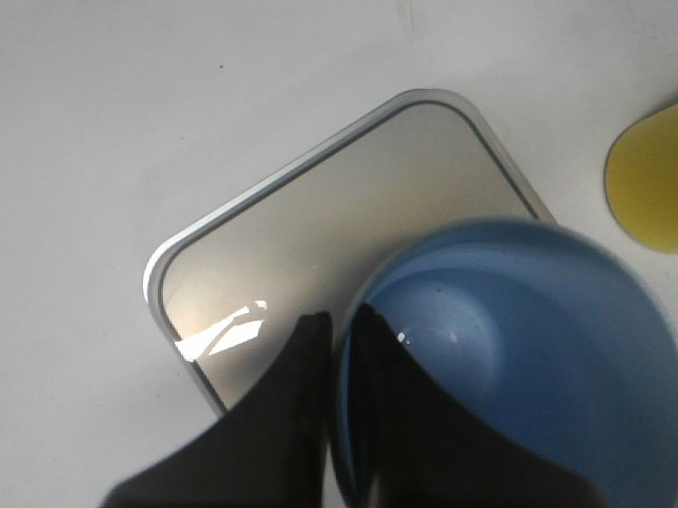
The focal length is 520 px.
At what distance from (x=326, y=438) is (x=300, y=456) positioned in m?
0.038

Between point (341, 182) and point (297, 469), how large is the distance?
133 millimetres

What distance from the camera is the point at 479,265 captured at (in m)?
0.176

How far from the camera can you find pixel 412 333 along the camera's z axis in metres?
0.187

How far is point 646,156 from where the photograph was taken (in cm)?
21.1

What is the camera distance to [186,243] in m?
0.182

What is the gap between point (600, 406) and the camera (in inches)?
5.84

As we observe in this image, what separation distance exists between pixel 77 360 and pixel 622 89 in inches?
10.39

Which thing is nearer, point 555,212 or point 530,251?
point 530,251

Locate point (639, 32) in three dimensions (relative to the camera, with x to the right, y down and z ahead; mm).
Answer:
(141, -94, 247)

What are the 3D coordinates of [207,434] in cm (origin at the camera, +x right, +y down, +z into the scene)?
(-1.8, 2.8, 7.1)

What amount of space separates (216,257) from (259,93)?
82 millimetres

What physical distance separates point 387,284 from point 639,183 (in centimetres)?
11.6

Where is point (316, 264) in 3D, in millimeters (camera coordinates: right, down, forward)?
(-8, 12, 185)

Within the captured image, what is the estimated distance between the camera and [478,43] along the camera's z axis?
0.238m

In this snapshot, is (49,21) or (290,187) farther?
(49,21)

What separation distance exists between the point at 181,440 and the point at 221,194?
0.100 m

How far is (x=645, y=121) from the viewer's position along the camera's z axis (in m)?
0.227

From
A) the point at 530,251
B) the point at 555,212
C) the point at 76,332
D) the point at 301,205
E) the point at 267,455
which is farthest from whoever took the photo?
the point at 555,212

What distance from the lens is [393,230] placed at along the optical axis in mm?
187

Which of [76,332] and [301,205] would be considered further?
[76,332]

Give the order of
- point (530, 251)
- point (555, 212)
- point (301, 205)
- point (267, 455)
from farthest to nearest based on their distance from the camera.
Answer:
point (555, 212) > point (301, 205) > point (530, 251) > point (267, 455)

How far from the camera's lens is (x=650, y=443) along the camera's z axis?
0.428ft
